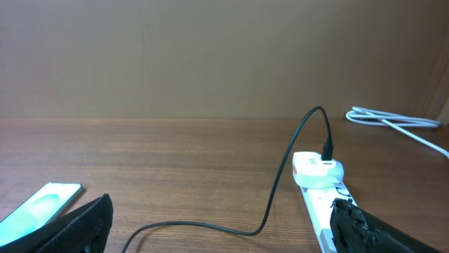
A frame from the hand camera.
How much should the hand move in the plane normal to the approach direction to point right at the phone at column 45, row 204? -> 10.6 in left / 7.0 in down
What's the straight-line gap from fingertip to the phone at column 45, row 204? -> 14.7 in
